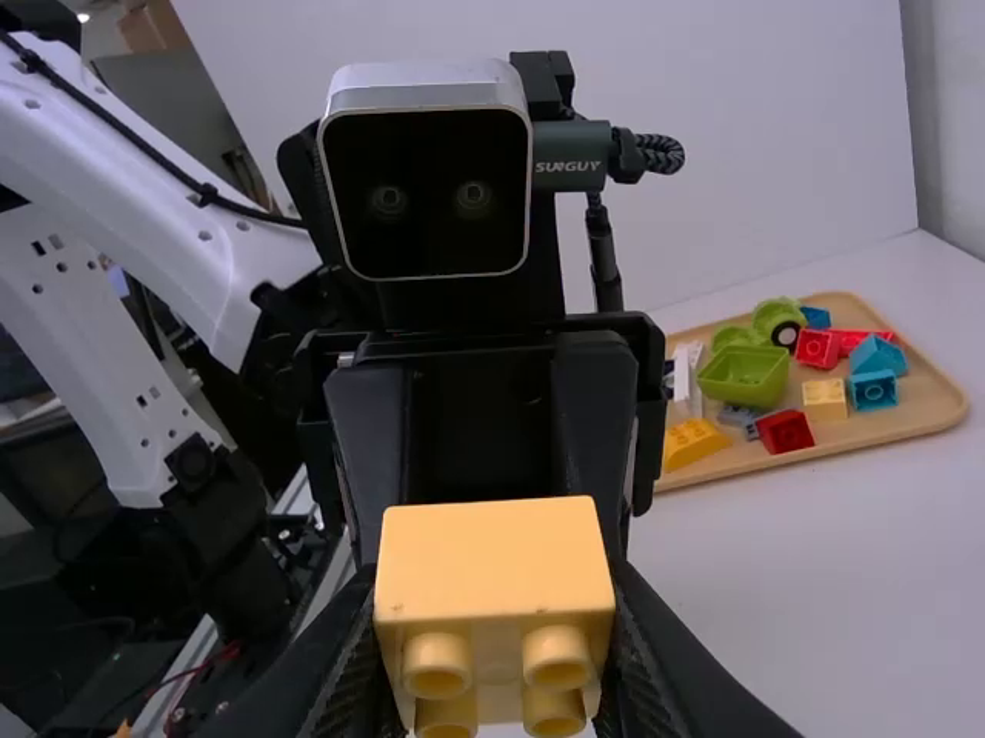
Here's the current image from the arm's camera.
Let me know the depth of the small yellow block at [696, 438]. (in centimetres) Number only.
52.2
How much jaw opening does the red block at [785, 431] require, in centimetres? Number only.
3.7
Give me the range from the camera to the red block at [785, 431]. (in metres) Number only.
0.482
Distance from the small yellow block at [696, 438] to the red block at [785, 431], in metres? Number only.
0.072
